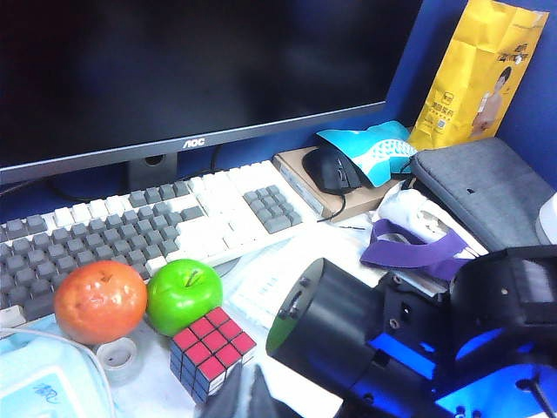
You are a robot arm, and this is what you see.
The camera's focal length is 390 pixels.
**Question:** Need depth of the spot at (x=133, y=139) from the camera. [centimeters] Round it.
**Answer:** Looks like 36 cm.

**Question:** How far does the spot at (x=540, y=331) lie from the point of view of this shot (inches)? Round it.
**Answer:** It's 6 in away.

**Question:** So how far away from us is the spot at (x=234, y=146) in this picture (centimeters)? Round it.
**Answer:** I'd say 62 cm.

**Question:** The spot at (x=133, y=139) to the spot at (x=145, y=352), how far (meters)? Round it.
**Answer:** My estimate is 0.22 m.

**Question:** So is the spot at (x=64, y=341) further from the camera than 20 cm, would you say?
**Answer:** Yes

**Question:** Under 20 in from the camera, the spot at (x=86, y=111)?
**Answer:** Yes

